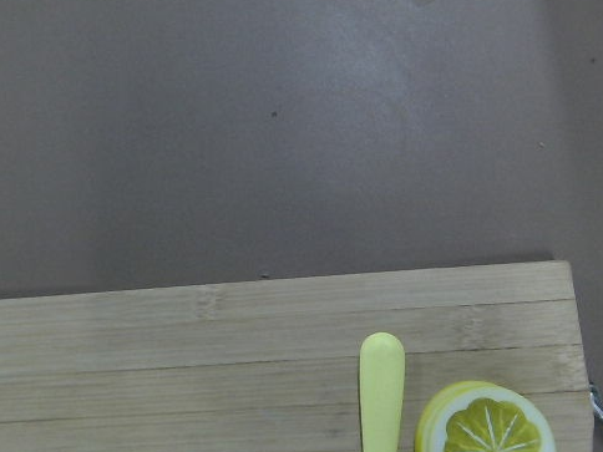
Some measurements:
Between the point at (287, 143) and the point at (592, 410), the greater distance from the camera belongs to the point at (287, 143).
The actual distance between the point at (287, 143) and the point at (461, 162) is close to 3.9 inches.
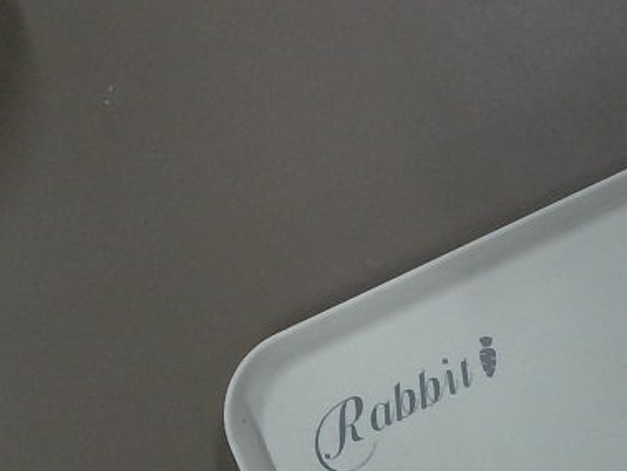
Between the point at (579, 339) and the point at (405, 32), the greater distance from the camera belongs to the point at (405, 32).
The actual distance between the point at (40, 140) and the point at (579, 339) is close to 10.3 inches.
